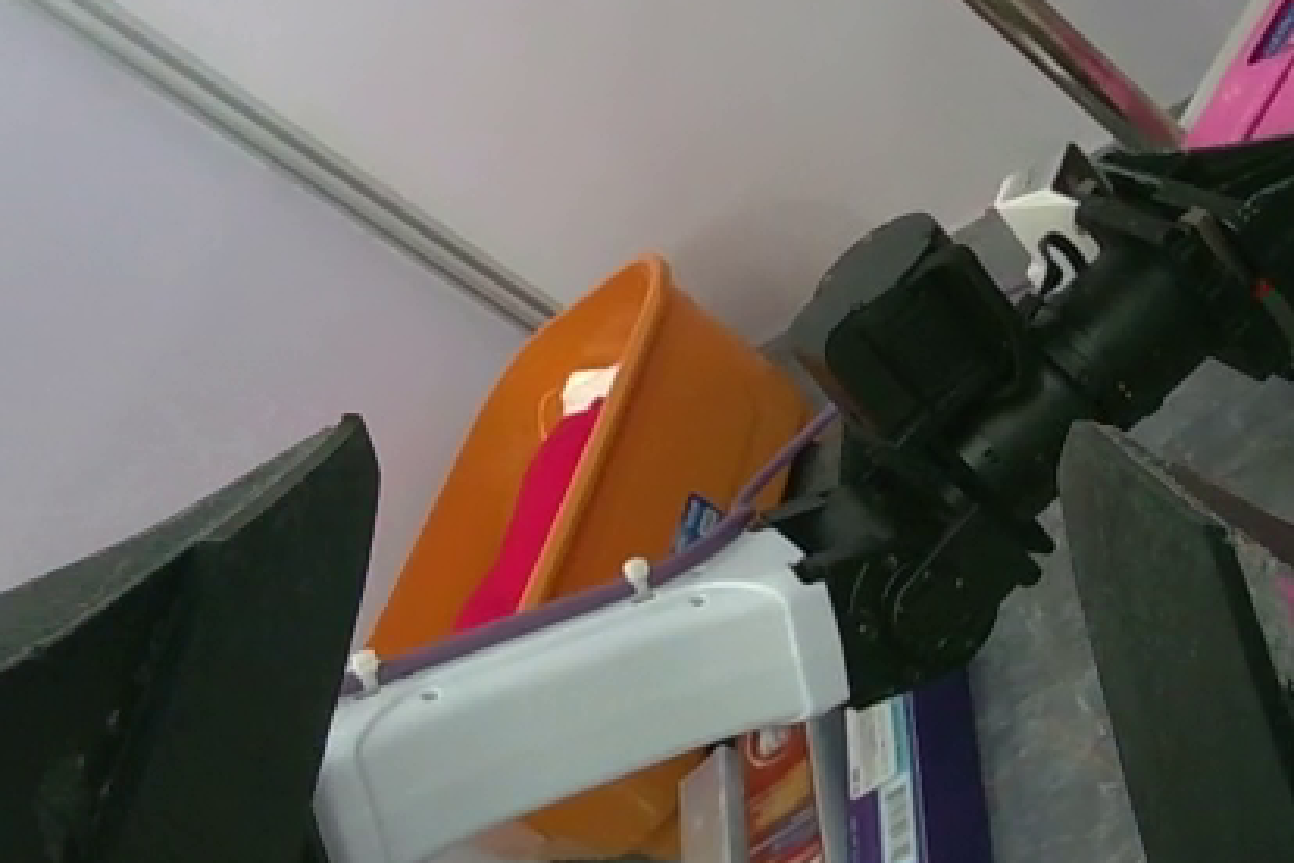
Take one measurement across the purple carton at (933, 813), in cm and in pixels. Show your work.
Physical span ≈ 5.9 cm
Edges: (852, 825), (985, 806)
Span in pixels = √((985 − 852)² + (825 − 806)²) = 134 px
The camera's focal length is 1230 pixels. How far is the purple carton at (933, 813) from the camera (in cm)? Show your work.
Depth = focal length × physical span ÷ span in pixels = 1230 × 5.9 ÷ 134 = 54.2 cm
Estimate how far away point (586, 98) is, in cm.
89.2
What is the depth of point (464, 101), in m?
0.929
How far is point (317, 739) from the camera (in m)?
0.127
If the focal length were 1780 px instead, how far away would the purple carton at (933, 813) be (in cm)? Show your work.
Depth = focal length × physical span ÷ span in pixels = 1780 × 5.9 ÷ 134 = 78.4 cm
